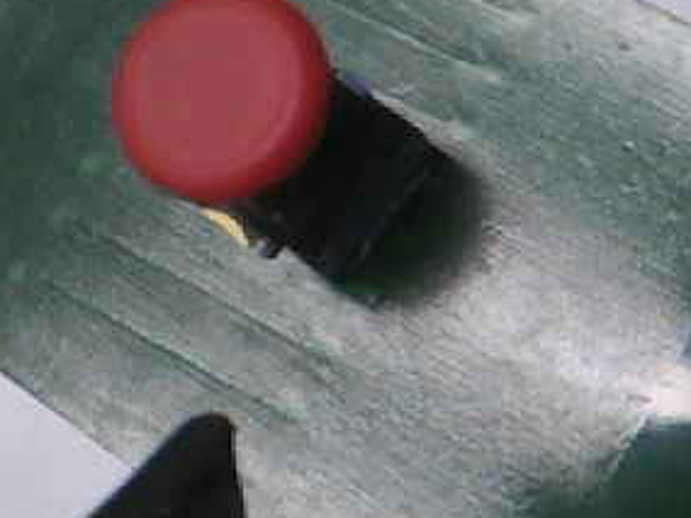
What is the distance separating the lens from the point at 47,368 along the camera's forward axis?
284mm

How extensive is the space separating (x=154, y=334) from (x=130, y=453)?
2.6 centimetres

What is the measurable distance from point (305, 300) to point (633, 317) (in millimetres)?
72

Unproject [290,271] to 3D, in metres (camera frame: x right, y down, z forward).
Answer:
(-0.012, 0.003, 0.272)

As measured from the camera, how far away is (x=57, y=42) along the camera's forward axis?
0.30 m

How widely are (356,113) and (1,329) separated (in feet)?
0.34

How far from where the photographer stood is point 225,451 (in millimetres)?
109

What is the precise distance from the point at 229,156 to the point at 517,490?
0.10m

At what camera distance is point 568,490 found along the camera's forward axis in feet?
0.81

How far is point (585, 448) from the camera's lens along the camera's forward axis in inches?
9.70

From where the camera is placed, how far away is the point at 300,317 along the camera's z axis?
0.884 ft

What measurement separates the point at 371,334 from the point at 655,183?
7.0cm

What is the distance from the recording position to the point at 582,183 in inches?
10.04

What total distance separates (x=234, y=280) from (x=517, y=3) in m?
0.09

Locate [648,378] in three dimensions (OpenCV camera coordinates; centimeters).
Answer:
(6.2, 2.5, 24.5)

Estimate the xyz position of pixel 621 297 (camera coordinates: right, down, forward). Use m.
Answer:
(0.058, 0.008, 0.249)

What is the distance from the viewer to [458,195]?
0.863 feet

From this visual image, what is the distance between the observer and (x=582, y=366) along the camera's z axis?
0.25 m
